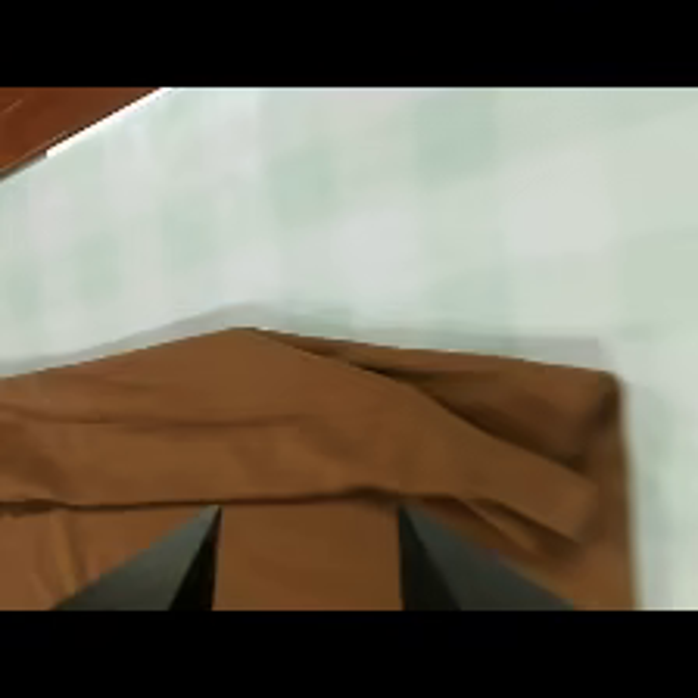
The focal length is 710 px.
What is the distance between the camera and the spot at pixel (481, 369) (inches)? 11.7in or so.
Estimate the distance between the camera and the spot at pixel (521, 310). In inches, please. That's 11.6in.
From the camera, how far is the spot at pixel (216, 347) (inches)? Somewhere near 14.6in.
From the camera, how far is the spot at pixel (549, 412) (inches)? Maybe 11.1in.
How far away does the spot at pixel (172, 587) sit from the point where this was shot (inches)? The spot at pixel (172, 587) sits about 5.7in away.
